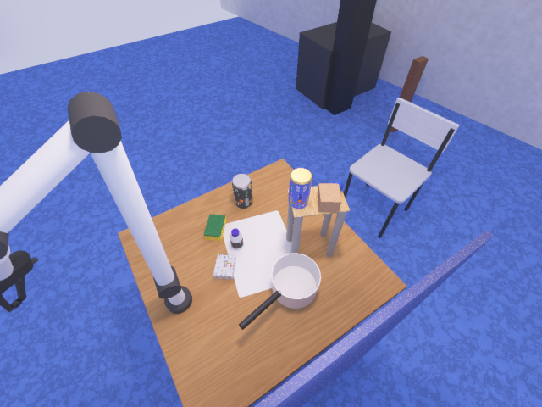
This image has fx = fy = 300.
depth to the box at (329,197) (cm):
89.7
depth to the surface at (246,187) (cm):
121.9
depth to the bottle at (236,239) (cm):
112.8
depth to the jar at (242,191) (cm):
122.0
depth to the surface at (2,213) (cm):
45.1
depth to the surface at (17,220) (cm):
47.5
